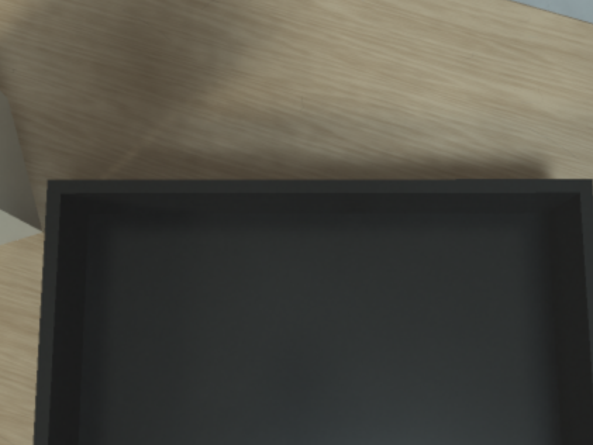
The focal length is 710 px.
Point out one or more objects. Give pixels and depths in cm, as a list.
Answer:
- tray (321, 390): 32.6 cm

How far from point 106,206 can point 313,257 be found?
9.9 centimetres

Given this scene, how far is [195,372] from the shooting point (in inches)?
12.90

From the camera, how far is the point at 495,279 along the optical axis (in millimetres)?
336

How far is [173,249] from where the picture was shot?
34.0 centimetres

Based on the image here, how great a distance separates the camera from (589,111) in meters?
0.36

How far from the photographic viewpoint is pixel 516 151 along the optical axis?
0.35 metres

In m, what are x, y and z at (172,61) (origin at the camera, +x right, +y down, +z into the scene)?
(-0.062, -0.081, 0.362)

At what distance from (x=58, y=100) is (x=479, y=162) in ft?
0.69

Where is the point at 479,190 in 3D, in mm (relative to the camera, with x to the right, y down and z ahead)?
(78, -14, 303)

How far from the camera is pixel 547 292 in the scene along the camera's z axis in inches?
13.16

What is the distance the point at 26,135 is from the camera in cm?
35.5

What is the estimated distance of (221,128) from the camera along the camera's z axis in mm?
355
